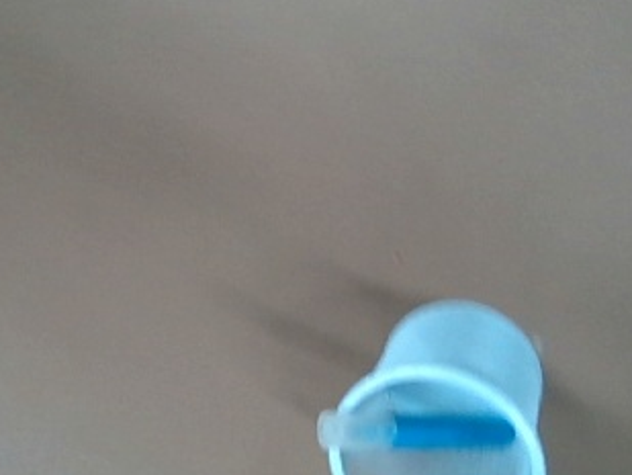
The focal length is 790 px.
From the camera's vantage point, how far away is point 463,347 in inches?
14.45

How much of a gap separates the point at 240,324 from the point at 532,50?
0.21m

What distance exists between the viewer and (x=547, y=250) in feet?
1.33

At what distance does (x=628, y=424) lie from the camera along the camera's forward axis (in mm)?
415

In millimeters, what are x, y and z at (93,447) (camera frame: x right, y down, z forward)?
(-151, 142, 518)

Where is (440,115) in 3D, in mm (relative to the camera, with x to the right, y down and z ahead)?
(60, -60, 406)

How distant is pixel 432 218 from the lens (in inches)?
16.47

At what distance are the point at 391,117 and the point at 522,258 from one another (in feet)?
0.31

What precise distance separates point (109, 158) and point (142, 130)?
29 millimetres

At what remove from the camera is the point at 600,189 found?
1.290 feet

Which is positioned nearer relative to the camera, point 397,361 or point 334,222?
point 397,361

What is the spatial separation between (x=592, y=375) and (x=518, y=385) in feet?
0.23

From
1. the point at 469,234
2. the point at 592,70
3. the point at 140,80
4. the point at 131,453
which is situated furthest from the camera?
the point at 131,453

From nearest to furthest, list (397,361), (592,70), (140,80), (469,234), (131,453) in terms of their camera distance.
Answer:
(397,361) < (592,70) < (469,234) < (140,80) < (131,453)

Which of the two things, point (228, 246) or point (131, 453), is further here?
point (131, 453)

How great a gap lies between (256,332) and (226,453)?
0.09m

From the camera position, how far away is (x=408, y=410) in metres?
0.41

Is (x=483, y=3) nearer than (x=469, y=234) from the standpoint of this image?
Yes

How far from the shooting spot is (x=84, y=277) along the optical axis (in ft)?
1.60

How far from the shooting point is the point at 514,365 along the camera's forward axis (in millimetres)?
381

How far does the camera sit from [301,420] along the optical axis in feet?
1.53

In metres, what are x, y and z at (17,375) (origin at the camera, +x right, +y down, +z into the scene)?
(-0.206, 0.096, 0.523)

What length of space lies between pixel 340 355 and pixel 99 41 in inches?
8.92
